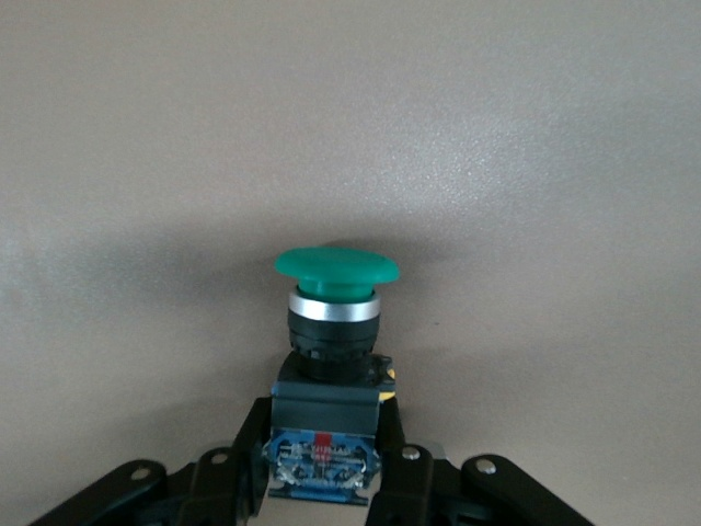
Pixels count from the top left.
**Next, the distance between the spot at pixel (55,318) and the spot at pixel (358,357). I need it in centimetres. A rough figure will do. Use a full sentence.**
The vector from the spot at pixel (55,318) to the spot at pixel (358,357) has a length of 11cm.

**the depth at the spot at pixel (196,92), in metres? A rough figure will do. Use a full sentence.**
The camera is separated from the spot at pixel (196,92) by 0.14m.

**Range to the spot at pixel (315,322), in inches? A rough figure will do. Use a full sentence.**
The camera sees the spot at pixel (315,322) at a depth of 5in.

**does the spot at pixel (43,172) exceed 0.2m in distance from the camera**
No

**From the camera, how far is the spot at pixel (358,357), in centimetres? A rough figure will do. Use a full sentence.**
Relative to the camera, the spot at pixel (358,357) sits at a depth of 13cm.

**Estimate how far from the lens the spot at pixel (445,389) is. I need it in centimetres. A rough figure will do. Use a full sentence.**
Along the camera's viewing axis, the spot at pixel (445,389) is 15cm out.

